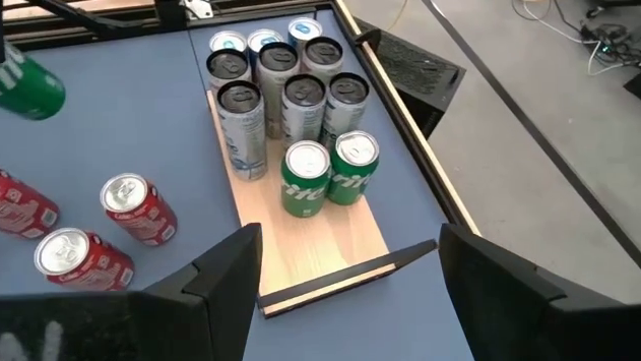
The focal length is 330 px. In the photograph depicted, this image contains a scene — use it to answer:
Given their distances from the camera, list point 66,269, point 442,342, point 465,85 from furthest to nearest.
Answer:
1. point 465,85
2. point 442,342
3. point 66,269

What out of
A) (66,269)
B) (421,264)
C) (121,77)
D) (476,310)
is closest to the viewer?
(476,310)

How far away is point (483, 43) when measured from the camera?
2.136m

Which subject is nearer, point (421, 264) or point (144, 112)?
point (421, 264)

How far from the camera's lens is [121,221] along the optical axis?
0.407 meters

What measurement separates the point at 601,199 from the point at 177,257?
1945 mm

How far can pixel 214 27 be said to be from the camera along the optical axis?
0.743m

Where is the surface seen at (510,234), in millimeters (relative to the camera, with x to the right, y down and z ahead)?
(848, 241, 1455)

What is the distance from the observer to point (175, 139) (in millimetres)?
590

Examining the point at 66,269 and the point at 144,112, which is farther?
the point at 144,112

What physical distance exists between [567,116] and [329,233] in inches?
79.79

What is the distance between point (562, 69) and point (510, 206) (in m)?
1.195

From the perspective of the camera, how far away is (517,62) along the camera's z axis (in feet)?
6.809

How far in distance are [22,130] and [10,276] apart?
260 millimetres

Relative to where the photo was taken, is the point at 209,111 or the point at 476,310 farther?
the point at 209,111

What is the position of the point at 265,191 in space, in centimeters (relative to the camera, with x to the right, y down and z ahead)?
(-8.5, 1.8, 51.3)

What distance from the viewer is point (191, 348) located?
61 mm

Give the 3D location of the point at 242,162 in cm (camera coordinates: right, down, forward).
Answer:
(-11.2, -2.6, 47.6)

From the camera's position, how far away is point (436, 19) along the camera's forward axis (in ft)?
7.248

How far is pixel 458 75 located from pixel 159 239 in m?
1.067

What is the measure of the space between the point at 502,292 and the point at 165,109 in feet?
2.169

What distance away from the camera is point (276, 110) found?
491mm

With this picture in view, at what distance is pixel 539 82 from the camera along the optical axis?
6.560ft
